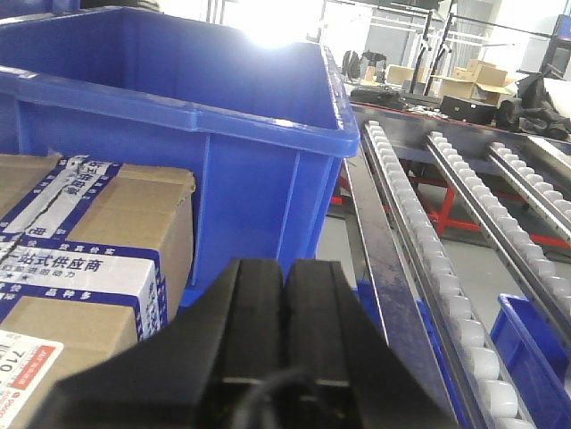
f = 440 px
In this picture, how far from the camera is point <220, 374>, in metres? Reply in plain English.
Point <220, 374> lies at roughly 0.073 m from the camera.

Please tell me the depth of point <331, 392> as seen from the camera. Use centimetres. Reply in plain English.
In camera coordinates, point <331, 392> has a depth of 7.1 cm.

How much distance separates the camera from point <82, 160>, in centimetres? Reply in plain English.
Point <82, 160> has a depth from the camera of 33.9 cm.

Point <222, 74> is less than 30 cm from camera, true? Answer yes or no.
No.

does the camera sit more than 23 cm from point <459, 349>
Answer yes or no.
Yes.

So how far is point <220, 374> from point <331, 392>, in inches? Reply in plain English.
Measured point to point, point <220, 374> and point <331, 392> are 0.7 in apart.

